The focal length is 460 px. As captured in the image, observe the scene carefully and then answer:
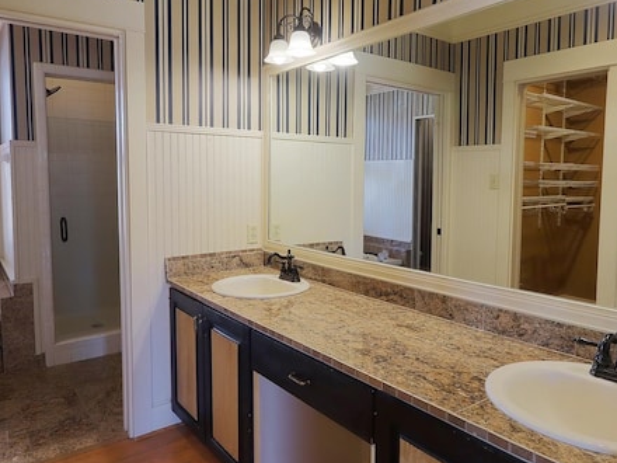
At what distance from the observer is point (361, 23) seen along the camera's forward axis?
2095 millimetres

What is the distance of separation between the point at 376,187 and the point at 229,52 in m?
1.20

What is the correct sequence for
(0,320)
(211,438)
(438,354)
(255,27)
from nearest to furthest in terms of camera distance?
1. (438,354)
2. (211,438)
3. (255,27)
4. (0,320)

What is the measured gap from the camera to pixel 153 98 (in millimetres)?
2393

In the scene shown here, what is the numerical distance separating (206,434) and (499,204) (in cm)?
168

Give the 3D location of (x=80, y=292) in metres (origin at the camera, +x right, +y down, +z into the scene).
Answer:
(-2.03, 0.54, 4.14)

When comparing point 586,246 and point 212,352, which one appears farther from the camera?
point 212,352

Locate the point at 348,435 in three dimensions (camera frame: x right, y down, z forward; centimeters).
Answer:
(19, 95, 221)

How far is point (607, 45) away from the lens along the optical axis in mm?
1371

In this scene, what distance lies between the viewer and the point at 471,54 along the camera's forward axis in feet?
5.65

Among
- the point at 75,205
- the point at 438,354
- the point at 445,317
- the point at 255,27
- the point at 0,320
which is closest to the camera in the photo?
the point at 438,354

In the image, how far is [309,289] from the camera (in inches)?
90.7

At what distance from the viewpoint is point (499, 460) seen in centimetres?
101

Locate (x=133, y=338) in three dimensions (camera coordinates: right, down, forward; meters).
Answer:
(-0.93, 0.57, 2.49)

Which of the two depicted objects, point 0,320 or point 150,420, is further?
point 0,320

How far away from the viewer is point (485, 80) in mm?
1700

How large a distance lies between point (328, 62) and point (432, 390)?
1733 mm

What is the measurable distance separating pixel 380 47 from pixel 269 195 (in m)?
1.11

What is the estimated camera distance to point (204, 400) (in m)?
2.24

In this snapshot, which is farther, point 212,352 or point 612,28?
point 212,352

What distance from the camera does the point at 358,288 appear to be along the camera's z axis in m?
2.21

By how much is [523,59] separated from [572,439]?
1215 mm

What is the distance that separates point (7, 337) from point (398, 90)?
3.13 meters
